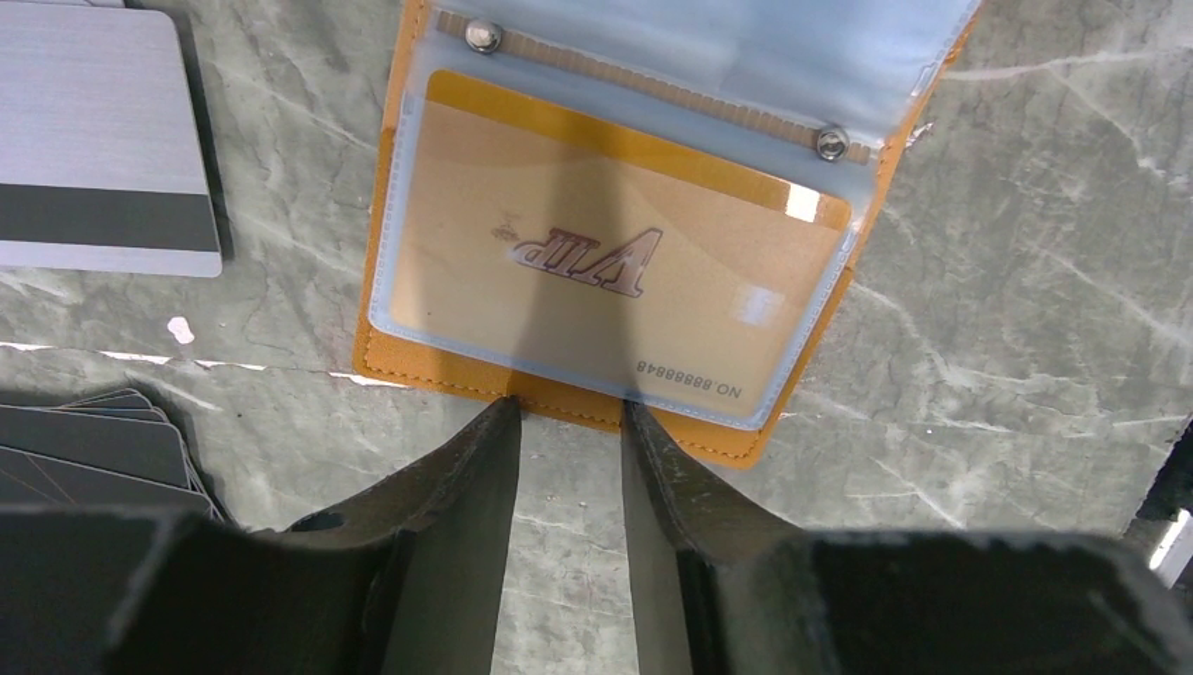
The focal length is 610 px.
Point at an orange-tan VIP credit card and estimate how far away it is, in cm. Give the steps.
Position in the image: (602, 260)
Endpoints: (390, 193), (811, 326)
Span in the image = sqrt((811 - 390)^2 + (326 - 193)^2) = 442 px
Physical span ≈ 9.2 cm
Depth = focal length * physical span / span in the image = 610 * 9.2 / 442 = 12.7 cm
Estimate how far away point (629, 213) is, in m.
0.12
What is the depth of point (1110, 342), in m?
0.14
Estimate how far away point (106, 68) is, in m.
0.12
